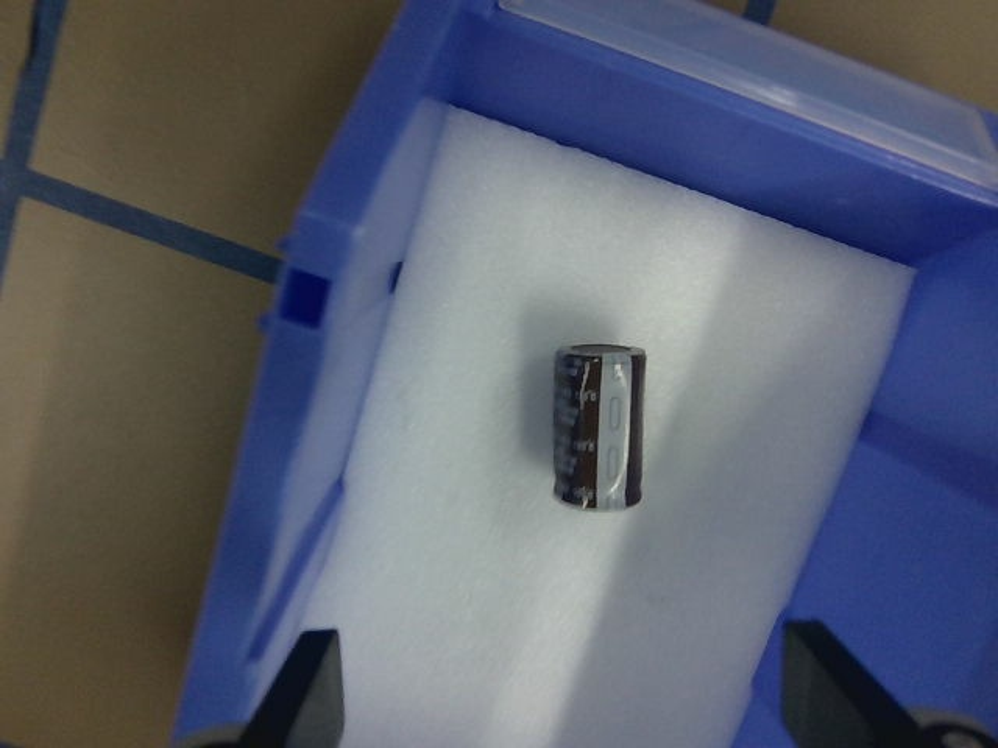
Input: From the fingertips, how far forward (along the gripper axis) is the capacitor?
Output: 4 inches
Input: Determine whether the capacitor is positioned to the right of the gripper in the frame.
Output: yes
